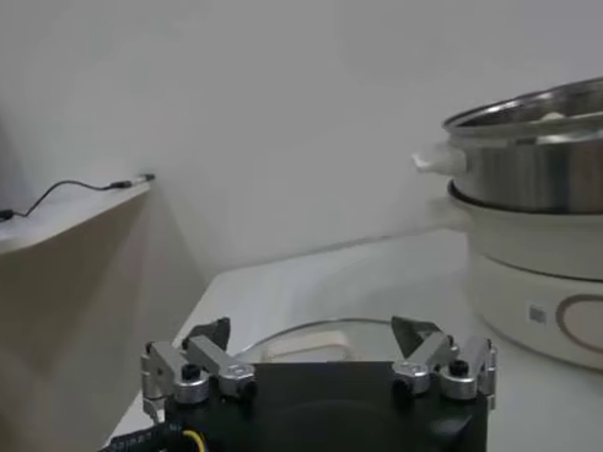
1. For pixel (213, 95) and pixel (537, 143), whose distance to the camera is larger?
pixel (213, 95)
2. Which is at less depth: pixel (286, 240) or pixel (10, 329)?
pixel (286, 240)
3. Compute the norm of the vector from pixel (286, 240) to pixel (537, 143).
around 0.533 meters
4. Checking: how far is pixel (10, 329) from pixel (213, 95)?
around 0.734 meters
